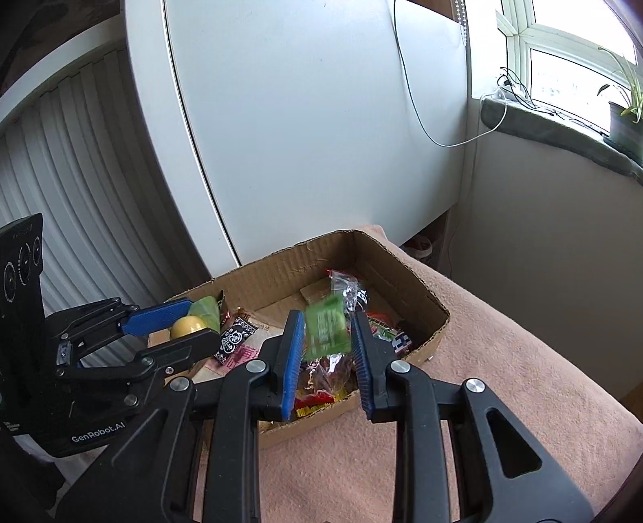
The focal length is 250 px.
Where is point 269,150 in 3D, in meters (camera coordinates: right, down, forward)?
(-0.060, -0.128, 0.265)

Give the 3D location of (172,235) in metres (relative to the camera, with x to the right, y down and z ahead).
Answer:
(-0.243, -0.041, 0.356)

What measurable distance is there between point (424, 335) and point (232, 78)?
1.054 ft

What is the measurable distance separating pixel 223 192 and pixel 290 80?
151 mm

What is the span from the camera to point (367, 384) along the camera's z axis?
0.074 metres

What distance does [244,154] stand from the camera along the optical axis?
0.249 m

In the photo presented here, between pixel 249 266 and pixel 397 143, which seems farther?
pixel 397 143

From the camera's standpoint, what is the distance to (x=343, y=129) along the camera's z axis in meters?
0.310

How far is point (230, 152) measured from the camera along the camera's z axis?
0.238 m

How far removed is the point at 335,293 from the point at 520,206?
1.866 feet

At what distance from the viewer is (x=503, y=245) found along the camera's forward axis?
57.7 centimetres

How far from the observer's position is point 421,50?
30.3 cm

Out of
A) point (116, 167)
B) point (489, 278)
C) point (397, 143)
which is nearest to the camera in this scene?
point (116, 167)

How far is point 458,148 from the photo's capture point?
52.4 cm

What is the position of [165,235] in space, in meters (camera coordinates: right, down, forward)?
(-0.253, -0.040, 0.348)

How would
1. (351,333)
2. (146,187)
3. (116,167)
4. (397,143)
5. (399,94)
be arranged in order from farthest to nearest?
(397,143) > (399,94) > (146,187) > (116,167) > (351,333)

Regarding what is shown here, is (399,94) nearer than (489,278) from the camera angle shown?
Yes

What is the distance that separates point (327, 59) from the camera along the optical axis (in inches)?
9.37

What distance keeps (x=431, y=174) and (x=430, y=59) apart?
0.258 m

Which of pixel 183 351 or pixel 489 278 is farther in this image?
pixel 489 278

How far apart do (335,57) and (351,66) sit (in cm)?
3.1

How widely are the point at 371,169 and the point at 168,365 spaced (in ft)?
1.238

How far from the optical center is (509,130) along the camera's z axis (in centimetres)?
40.8
